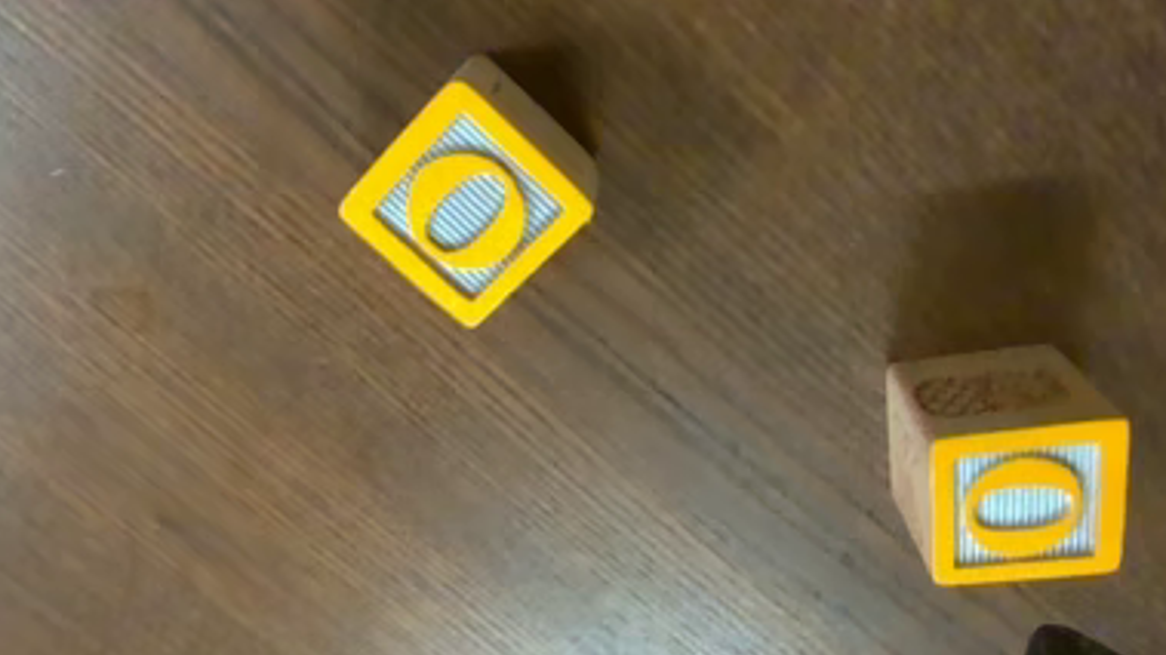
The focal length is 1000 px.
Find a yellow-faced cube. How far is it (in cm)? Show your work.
Location: (466, 204)
Opposite edges: (404, 130), (546, 257)
Size in pixels = sqrt((546 - 404)**2 + (257 - 130)**2) = 191 px
True size ~ 3.0 cm
Depth = focal length * true size / size in pixels = 1000 * 3.0 / 191 = 15.7 cm
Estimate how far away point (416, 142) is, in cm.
15.6
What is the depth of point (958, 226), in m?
0.179
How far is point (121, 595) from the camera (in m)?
0.242
